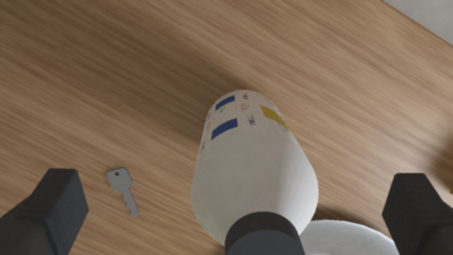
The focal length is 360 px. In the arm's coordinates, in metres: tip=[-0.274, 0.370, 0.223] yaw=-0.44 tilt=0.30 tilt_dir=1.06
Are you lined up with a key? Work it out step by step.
Key: pixel (123, 187)
Spot straight below the gripper: (229, 82)
Offset right in the image: about -0.094 m
Offset up in the image: about -0.094 m
Image right, in the arm's axes = (cos(yaw), sin(yaw)) = (cos(-0.44), sin(-0.44)) = (0.905, -0.426)
Image up, in the arm's axes = (-sin(yaw), cos(yaw)) = (0.426, 0.905)
Move = offset right * image right + offset up * image up = -0.094 * (0.905, -0.426) + (-0.094) * (0.426, 0.905) = (-0.125, -0.045) m
Target = tip + move = (-0.274, 0.370) + (-0.125, -0.045) = (-0.399, 0.325) m
Length of the move = sqrt((-0.125)^2 + (-0.045)^2) = 0.133 m
Lined up (within 0.02 m)? 0.133 >= 0.02, so no
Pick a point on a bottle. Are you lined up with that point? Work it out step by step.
Bottle: pixel (252, 178)
Spot straight below the gripper: (229, 82)
Offset right in the image: about 0.009 m
Offset up in the image: about -0.020 m
Image right, in the arm's axes = (cos(yaw), sin(yaw)) = (cos(-0.44), sin(-0.44)) = (0.905, -0.426)
Image up, in the arm's axes = (-sin(yaw), cos(yaw)) = (0.426, 0.905)
Move = offset right * image right + offset up * image up = 0.009 * (0.905, -0.426) + (-0.020) * (0.426, 0.905) = (0.000, -0.022) m
Target = tip + move = (-0.274, 0.370) + (0.000, -0.022) = (-0.274, 0.348) m
Length of the move = sqrt(0.000^2 + (-0.022)^2) = 0.022 m
Lined up (within 0.02 m)? 0.022 >= 0.02, so no
